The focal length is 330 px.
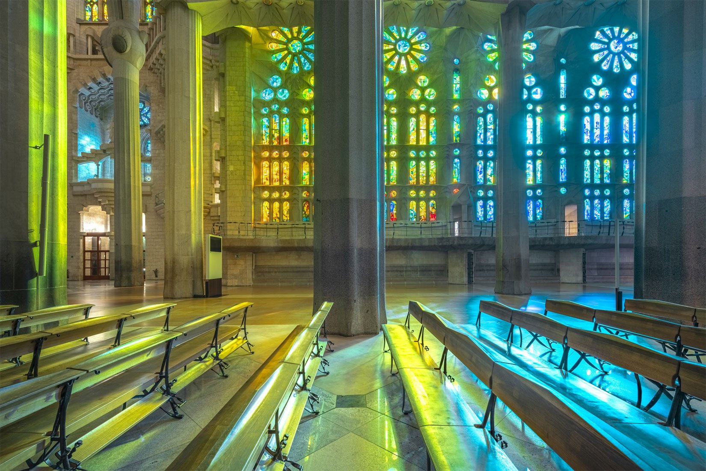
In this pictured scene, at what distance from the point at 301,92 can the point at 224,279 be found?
1478 cm

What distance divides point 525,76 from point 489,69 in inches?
137

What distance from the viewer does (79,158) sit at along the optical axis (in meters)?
27.5

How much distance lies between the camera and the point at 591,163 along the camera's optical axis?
25.8 metres

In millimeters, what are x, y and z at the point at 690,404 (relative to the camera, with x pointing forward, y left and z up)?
(3764, -3835, -1921)

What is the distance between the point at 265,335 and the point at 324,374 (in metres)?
2.52

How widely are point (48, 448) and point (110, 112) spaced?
39.4 meters

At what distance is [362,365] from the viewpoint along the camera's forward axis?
4988 millimetres

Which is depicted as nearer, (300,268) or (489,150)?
(300,268)

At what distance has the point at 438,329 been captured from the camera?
4074mm

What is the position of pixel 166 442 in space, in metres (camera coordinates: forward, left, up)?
(2.88, 1.62, -1.80)

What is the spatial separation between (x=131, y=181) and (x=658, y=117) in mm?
22388

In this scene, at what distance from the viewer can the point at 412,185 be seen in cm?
2536

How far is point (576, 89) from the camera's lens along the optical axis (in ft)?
84.8

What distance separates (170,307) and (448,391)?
4712mm

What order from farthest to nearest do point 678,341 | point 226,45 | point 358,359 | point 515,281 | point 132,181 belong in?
point 226,45 → point 132,181 → point 515,281 → point 358,359 → point 678,341

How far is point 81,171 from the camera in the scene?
92.4 ft

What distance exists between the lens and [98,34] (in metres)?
28.2

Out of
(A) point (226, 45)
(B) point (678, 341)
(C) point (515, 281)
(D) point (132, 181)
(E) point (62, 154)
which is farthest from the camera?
(A) point (226, 45)

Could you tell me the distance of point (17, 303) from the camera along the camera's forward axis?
6340mm

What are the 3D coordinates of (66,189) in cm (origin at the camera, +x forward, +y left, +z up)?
(756, 654, 106)

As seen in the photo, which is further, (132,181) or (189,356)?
(132,181)

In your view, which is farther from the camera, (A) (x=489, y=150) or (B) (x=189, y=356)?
(A) (x=489, y=150)
